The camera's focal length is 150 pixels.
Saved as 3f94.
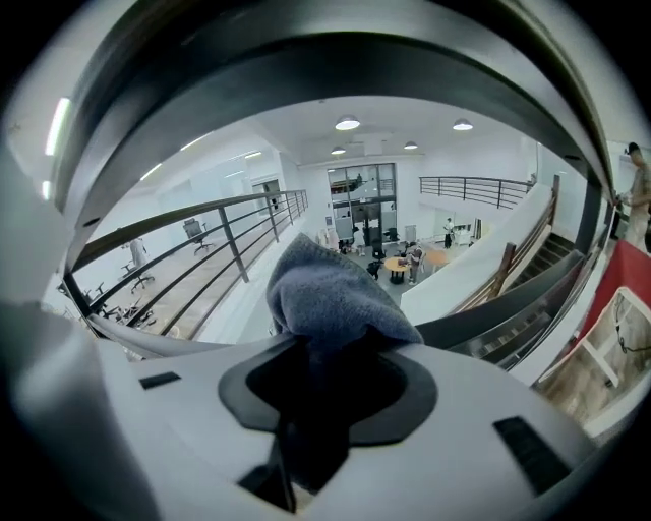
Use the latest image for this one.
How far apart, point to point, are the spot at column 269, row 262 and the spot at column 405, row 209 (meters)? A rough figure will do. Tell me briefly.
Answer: Roughly 8.6 m in a straight line.
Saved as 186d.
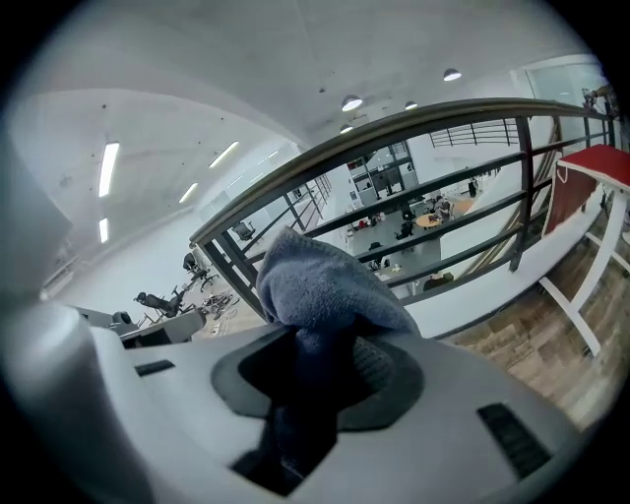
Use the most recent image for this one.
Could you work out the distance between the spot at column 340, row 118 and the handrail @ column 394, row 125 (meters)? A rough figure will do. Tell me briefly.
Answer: Straight line: 7.5 m.
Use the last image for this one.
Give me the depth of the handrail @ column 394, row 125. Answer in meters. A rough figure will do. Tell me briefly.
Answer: Somewhere near 0.3 m.
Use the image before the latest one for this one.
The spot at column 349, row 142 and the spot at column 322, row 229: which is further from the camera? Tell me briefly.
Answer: The spot at column 322, row 229 is the more distant one.
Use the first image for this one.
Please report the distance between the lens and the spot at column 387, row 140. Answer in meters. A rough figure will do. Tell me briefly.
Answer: Its depth is about 5.7 m.
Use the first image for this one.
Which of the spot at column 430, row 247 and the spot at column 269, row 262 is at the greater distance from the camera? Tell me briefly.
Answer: The spot at column 430, row 247, it's more distant.
